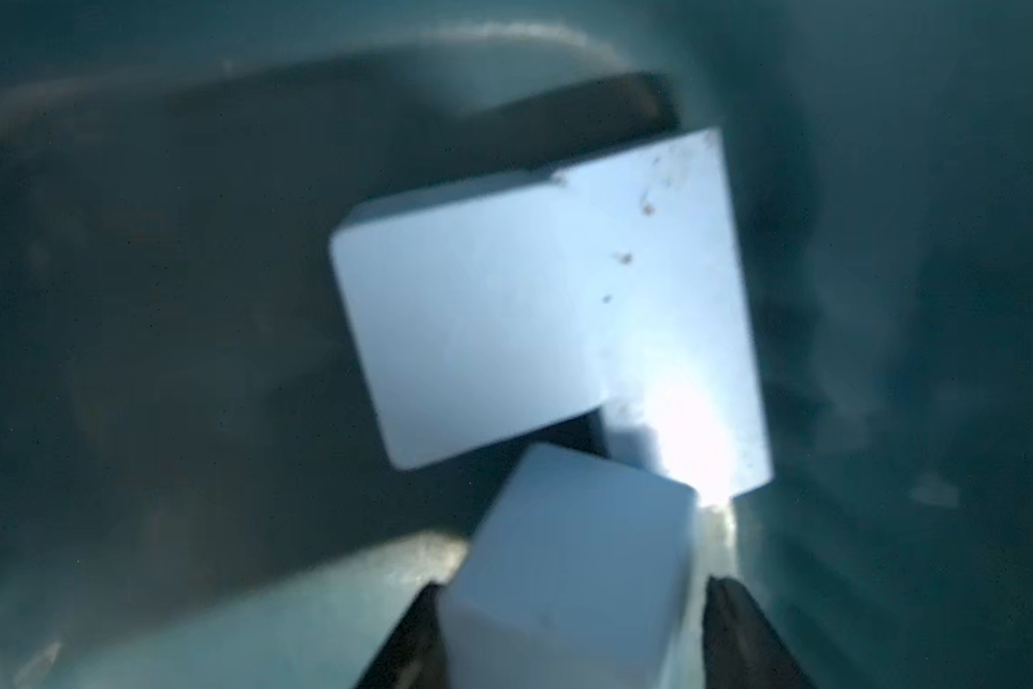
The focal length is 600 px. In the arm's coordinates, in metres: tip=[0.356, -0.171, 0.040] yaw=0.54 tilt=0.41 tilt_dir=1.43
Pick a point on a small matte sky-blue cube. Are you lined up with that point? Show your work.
Small matte sky-blue cube: pixel (565, 608)
Going straight down, the gripper lands at: (572, 604)
Error right in the picture: about -0.006 m
Error up in the picture: about 0.012 m
Picture right, in the arm's axes = (cos(yaw), sin(yaw)) = (cos(0.54), sin(0.54)) = (0.858, 0.514)
Picture up, in the arm's axes = (-sin(yaw), cos(yaw)) = (-0.514, 0.858)
Move = error right * picture right + error up * picture up = -0.006 * (0.858, 0.514) + 0.012 * (-0.514, 0.858) = (-0.011, 0.007) m
Target = tip + move = (0.356, -0.171) + (-0.011, 0.007) = (0.345, -0.164) m
Length of the move = sqrt((-0.011)^2 + 0.007^2) = 0.013 m
Lined up (within 0.02 m)? 0.013 < 0.02, so yes
